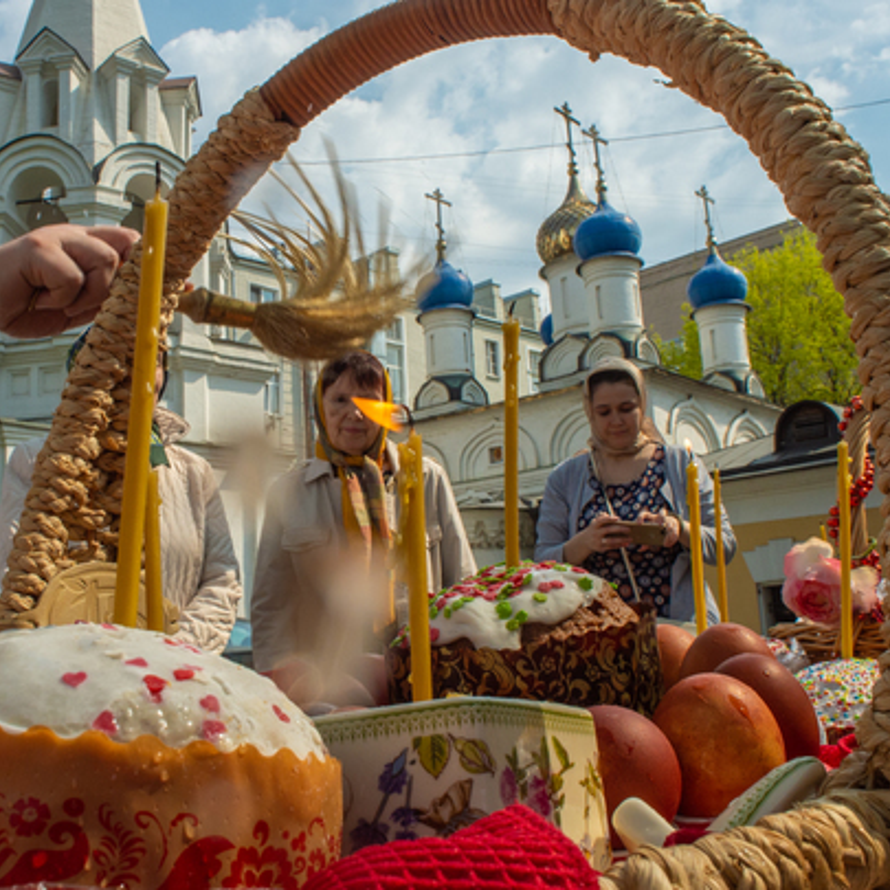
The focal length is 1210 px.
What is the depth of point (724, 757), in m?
0.502
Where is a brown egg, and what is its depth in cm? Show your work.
Position in the image: (717, 739)
Endpoints: (708, 673), (728, 805)
Span in the image = √((728 - 708)² + (805 - 673)²) = 134 px
True span ≈ 5.6 cm
Distance = focal length · true span / span in the image = 1210 · 5.6 / 134 = 50.6 cm
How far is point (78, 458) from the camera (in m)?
0.648
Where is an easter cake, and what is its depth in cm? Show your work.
Position in the image: (537, 640)
Endpoints: (401, 633), (658, 649)
Span in the image = √((658 - 401)² + (649 - 633)²) = 257 px
True span ≈ 11.7 cm
Distance = focal length · true span / span in the image = 1210 · 11.7 / 257 = 55.1 cm
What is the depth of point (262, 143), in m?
0.718
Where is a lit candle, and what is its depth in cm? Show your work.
Position in the image: (141, 414)
Endpoints: (124, 625), (154, 194)
Span in the image = √((154 - 124)² + (625 - 194)²) = 432 px
True span ≈ 15.3 cm
Distance = focal length · true span / span in the image = 1210 · 15.3 / 432 = 42.9 cm
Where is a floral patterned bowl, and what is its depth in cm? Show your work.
Position in the image: (466, 770)
Endpoints: (330, 752), (596, 774)
Span in the image = √((596 - 330)² + (774 - 752)²) = 267 px
True span ≈ 9.0 cm
Distance = focal length · true span / span in the image = 1210 · 9.0 / 267 = 40.8 cm
